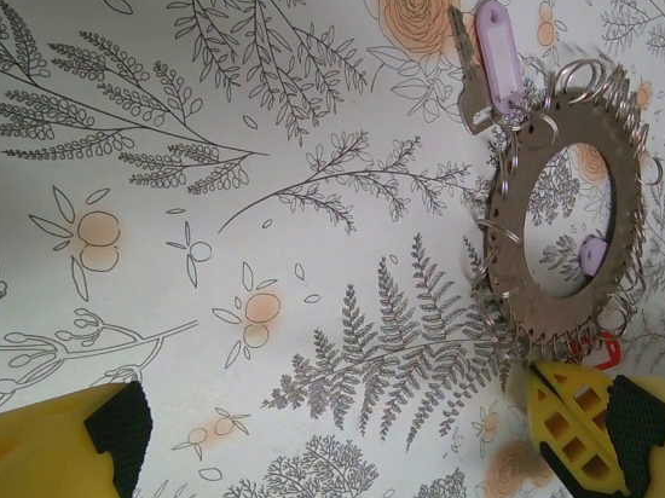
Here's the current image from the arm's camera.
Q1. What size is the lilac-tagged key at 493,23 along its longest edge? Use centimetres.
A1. 5

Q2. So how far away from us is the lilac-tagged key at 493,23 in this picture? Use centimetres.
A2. 20

